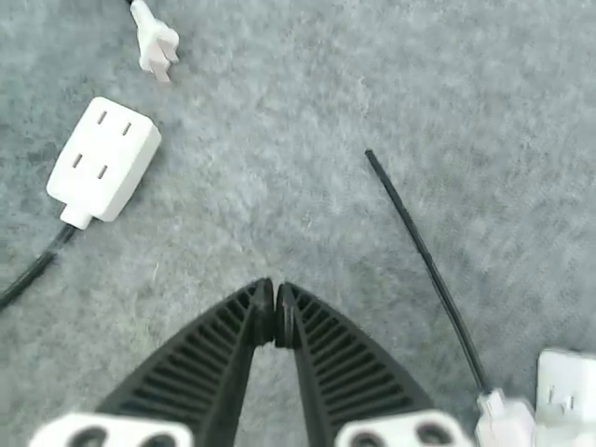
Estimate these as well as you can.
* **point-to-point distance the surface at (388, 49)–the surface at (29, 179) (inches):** 8.0
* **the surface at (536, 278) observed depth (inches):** 8.8
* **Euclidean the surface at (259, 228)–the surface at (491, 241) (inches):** 4.9
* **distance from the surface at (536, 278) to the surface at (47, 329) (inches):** 9.4
